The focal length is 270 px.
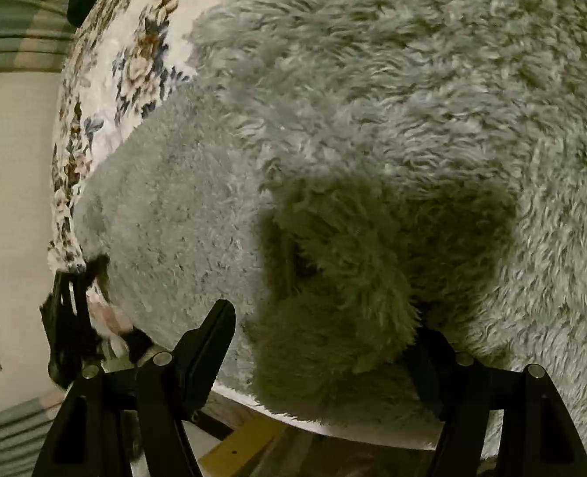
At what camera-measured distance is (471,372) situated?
0.061 meters

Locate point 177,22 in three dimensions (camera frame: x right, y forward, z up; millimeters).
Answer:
(-111, 170, 196)

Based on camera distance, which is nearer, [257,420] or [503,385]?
[503,385]

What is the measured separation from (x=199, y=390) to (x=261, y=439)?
793 millimetres

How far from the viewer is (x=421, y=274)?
10.5 centimetres

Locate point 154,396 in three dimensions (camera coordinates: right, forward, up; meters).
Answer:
(-0.039, 0.058, -0.043)

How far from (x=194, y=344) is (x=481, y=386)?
0.093 m

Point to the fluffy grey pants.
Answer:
[402,111]

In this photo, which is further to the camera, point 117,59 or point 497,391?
point 117,59

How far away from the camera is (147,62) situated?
7.81 inches

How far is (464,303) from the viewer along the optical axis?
95 mm

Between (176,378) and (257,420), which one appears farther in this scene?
(257,420)

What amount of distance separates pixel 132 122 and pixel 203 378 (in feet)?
0.821

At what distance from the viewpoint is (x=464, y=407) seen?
49mm

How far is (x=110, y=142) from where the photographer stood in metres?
0.250

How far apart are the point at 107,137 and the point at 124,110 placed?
5.7 centimetres

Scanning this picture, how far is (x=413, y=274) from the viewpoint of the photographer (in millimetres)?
106

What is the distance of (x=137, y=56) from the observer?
21.1 centimetres
